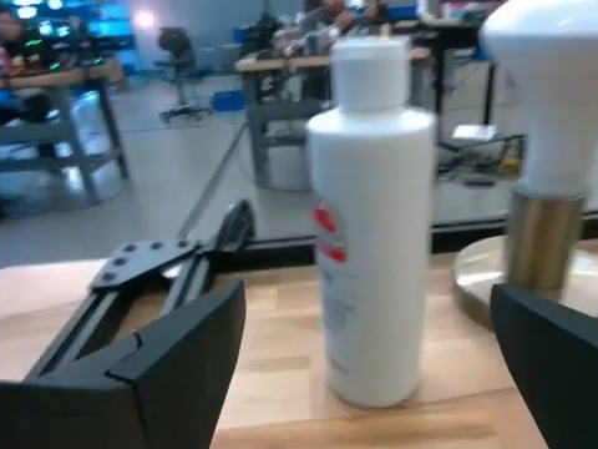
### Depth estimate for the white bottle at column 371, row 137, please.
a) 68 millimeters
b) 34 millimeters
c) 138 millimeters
c) 138 millimeters

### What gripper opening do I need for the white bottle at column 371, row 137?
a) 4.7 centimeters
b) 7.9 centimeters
a) 4.7 centimeters

